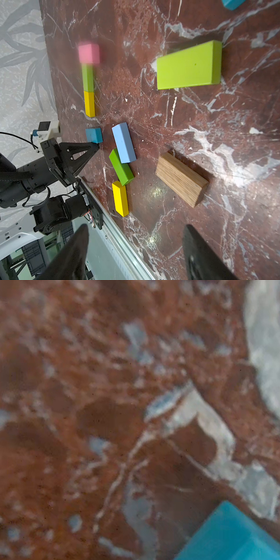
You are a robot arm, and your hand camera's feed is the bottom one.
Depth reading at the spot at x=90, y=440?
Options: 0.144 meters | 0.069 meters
0.069 meters
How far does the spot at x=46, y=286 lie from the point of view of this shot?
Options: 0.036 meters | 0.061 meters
0.061 meters
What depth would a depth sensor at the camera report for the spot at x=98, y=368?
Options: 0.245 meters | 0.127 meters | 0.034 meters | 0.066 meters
0.066 meters
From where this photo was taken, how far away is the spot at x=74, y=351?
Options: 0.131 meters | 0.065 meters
0.065 meters
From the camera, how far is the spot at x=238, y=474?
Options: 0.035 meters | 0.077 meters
0.077 meters
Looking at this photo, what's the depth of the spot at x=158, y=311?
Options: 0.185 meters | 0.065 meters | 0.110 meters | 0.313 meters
0.065 meters
